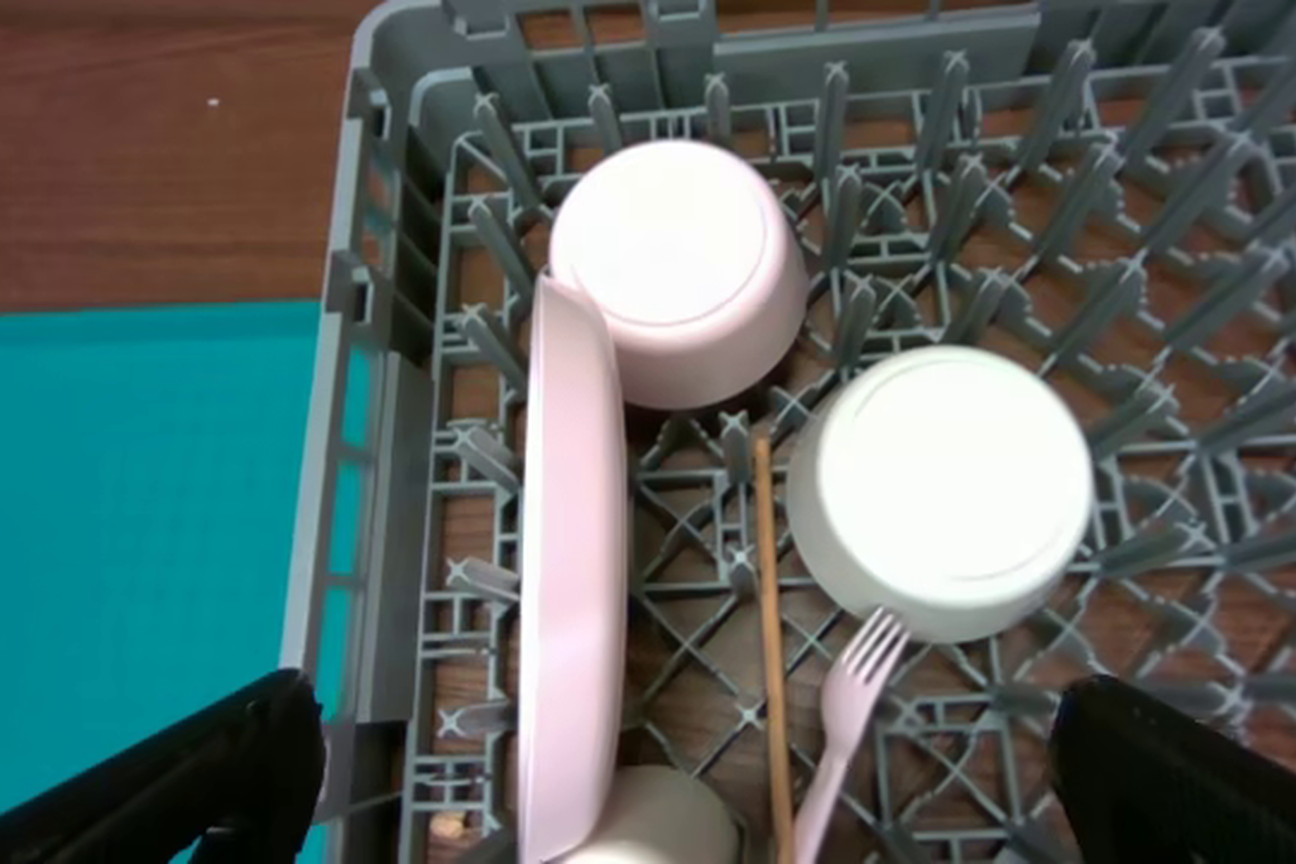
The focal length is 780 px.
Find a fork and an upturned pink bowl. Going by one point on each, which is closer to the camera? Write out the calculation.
Fork: at (841, 718), depth ≈ 27.8 cm
Upturned pink bowl: at (675, 265), depth ≈ 31.0 cm
Comparison: 27.8 < 31.0
Closer: fork
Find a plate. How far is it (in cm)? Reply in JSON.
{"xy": [567, 577], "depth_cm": 17.3}
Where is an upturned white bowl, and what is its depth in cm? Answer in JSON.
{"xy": [942, 490], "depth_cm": 27.5}
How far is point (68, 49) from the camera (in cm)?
51.5
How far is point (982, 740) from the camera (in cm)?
32.7
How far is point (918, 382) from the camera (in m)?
0.286
